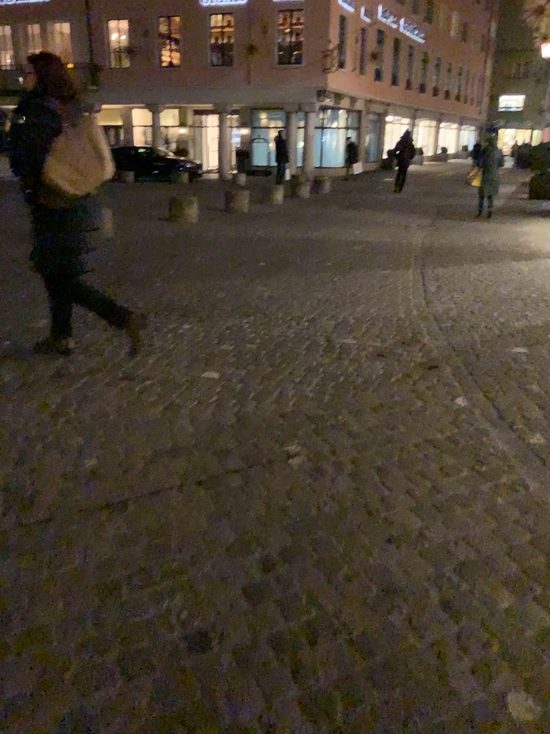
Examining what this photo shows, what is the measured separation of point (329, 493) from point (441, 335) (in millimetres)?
2281

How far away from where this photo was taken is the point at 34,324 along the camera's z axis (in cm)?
440

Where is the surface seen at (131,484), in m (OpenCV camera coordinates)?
(-0.55, 0.48, 2.34)

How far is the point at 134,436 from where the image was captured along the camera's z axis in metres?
2.74

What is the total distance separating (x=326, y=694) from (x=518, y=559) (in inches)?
32.5

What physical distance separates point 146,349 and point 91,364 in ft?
1.25

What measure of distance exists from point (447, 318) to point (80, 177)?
9.43 feet

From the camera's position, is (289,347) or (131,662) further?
(289,347)

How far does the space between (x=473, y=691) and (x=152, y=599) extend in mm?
883

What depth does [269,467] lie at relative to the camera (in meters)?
2.48

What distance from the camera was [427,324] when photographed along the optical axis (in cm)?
452

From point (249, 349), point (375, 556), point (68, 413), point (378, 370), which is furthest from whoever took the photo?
point (249, 349)

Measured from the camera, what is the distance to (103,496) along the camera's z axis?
2264mm

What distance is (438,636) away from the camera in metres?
1.61

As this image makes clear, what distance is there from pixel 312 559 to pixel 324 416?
3.60 feet

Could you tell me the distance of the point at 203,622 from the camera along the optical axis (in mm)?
1663

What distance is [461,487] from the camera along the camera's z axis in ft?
7.66

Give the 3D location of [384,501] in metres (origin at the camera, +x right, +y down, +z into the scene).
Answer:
(0.40, 0.52, 2.23)

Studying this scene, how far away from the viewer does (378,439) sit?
2717mm

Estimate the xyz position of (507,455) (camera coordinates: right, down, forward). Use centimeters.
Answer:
(99, 41, 259)

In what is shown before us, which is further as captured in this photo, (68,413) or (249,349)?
(249,349)

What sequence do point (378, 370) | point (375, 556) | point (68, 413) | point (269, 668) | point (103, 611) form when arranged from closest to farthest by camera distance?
point (269, 668) < point (103, 611) < point (375, 556) < point (68, 413) < point (378, 370)

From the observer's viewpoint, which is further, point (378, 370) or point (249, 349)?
point (249, 349)
